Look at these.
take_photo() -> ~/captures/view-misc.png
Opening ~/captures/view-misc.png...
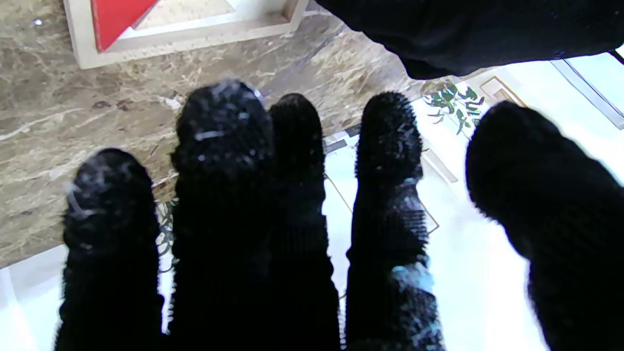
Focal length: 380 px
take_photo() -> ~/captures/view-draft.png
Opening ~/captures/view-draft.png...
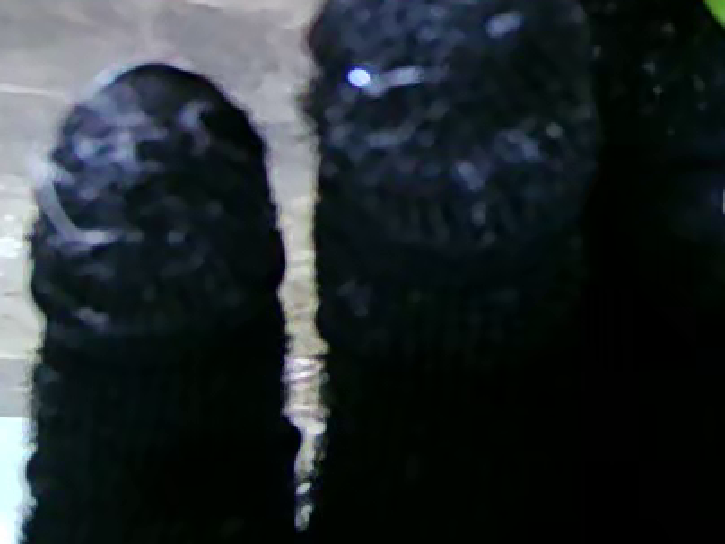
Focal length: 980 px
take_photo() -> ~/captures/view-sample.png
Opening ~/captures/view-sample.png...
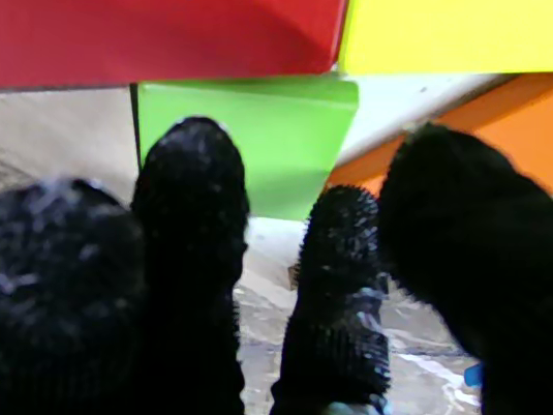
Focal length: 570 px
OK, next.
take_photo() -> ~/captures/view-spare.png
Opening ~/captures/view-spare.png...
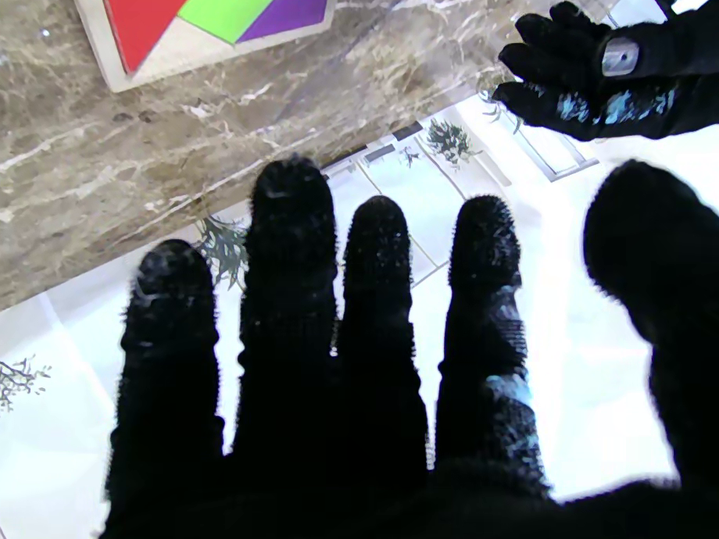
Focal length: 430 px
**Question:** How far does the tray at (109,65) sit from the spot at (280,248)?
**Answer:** Approximately 0.225 metres.

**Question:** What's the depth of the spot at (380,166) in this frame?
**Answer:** Approximately 0.607 metres.

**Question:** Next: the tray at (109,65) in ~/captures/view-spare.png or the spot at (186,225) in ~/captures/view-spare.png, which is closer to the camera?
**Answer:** The tray at (109,65) in ~/captures/view-spare.png.

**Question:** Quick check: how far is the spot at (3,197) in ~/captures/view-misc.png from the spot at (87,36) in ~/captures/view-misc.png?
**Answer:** Approximately 0.181 metres.

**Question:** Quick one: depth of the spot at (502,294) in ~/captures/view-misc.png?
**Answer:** Approximately 0.590 metres.

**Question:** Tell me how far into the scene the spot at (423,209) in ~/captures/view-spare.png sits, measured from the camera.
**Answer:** Approximately 0.603 metres.

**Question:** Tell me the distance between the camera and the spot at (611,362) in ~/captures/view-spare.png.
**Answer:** Approximately 0.604 metres.

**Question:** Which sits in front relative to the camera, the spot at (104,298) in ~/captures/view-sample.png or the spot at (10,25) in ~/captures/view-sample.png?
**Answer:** The spot at (104,298) in ~/captures/view-sample.png.

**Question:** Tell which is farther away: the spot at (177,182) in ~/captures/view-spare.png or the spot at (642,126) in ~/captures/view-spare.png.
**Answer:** The spot at (177,182) in ~/captures/view-spare.png.

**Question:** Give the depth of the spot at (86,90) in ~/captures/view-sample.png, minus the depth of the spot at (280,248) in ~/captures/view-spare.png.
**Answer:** 0.044 metres.

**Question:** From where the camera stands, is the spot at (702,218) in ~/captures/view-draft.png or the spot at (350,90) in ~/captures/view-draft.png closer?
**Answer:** The spot at (350,90) in ~/captures/view-draft.png.

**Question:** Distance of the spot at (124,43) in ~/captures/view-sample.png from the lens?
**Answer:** Approximately 0.116 metres.

